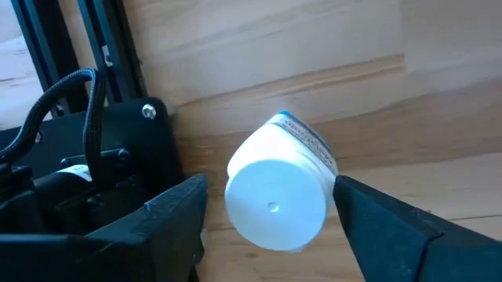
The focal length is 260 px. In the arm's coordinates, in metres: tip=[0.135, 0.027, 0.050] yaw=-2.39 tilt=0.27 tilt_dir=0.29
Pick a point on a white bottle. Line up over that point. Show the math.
White bottle: at (281, 169)
Where the gripper would land: (276, 187)
Gap right in the picture ≈ 0.003 m
Gap up in the picture ≈ 0.011 m
Picture right, in the arm's axes = (cos(yaw), sin(yaw)) = (cos(-2.39), sin(-2.39)) = (-0.731, -0.683)
Picture up, in the arm's axes = (-sin(yaw), cos(yaw)) = (0.683, -0.731)
Move = gap right × picture right + gap up × picture up = 0.003 × (-0.731, -0.683) + 0.011 × (0.683, -0.731) = (0.005, -0.010) m
Target = tip + move = (0.135, 0.027) + (0.005, -0.010) = (0.140, 0.017) m
Length of the move = √(0.005² + (-0.010)²) = 0.011 m
Already lined up (within 0.02 m)? 0.011 < 0.02, so yes
